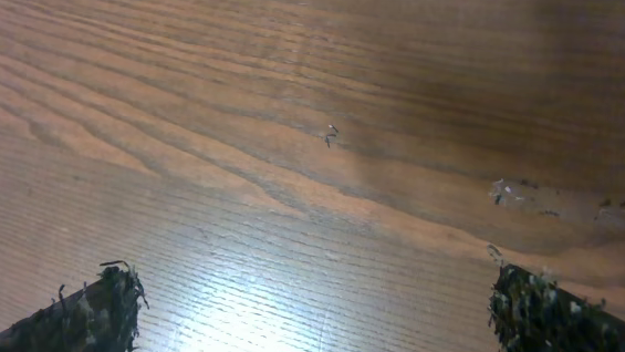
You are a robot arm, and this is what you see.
[request] When you look at this picture and think about how far things are from the camera, which would you say is nearer, the spot at pixel (443,300) or the spot at pixel (137,115)?
[reply] spot at pixel (443,300)
[request] i need the depth for the spot at pixel (242,101)
Use millimetres.
[reply] 229
[request] Estimate how far from the lens the spot at pixel (616,262) is. Use millimetres.
[reply] 194
[request] How far away does the spot at pixel (403,230) sit from the point where this was shot in millimetres?
[reply] 211
[request] Where along the depth axis is the spot at pixel (590,206), counting from the camera in millimetres?
[reply] 198
[request] Give me the range from the camera to the spot at pixel (519,84). Use millimetres.
[reply] 206
[request] How far is the spot at pixel (443,300) away from the spot at pixel (616,262) in millimetres?
[reply] 93
[request] how far between the spot at pixel (242,101) and the spot at pixel (403,230)
Use millimetres.
[reply] 127
